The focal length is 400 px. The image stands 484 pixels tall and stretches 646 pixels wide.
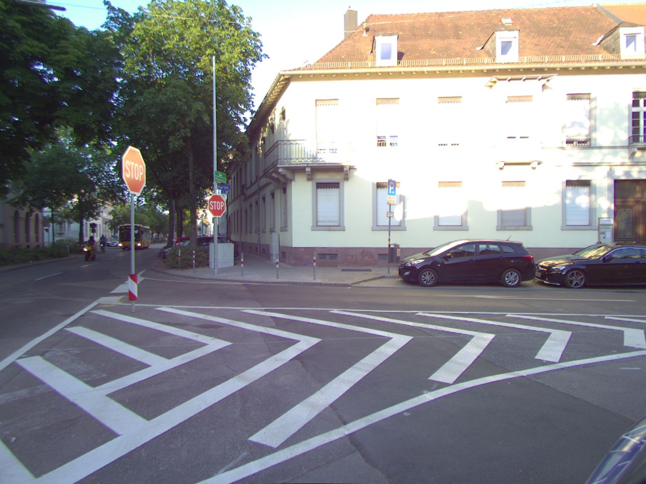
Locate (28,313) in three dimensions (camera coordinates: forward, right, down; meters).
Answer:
(7.80, -5.84, 1.37)

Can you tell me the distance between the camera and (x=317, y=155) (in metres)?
18.0

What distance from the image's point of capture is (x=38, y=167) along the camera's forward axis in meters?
28.0

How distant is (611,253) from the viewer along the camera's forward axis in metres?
12.9

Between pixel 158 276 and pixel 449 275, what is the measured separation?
11.1 m

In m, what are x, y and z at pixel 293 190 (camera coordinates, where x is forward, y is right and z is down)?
(17.94, -1.33, -2.22)

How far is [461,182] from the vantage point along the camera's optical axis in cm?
1756

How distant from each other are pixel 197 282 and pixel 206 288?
193 centimetres

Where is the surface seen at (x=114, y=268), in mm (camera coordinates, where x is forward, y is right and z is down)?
(19772, -10405, 1268)

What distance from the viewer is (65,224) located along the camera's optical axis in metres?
59.3

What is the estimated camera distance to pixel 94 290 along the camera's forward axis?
37.1ft

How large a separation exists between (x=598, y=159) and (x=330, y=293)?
1374cm

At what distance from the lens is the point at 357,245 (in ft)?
58.6

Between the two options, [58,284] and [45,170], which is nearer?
[58,284]

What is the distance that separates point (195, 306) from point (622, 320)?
816 cm

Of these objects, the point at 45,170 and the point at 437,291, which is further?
the point at 45,170

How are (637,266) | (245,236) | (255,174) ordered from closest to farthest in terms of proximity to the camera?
(637,266), (255,174), (245,236)

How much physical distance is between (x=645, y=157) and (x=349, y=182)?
1238cm

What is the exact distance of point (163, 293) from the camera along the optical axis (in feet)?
35.7

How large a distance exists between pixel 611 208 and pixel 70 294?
20278mm

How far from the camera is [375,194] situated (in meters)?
17.7

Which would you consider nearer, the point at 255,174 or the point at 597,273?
the point at 597,273

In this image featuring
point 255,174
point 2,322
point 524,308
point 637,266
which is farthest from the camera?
point 255,174
